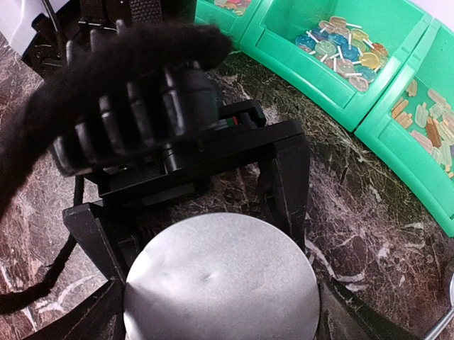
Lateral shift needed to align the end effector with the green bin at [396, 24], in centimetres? right 19.9 centimetres
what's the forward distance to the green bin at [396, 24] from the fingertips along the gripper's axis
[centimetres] 18.3 centimetres
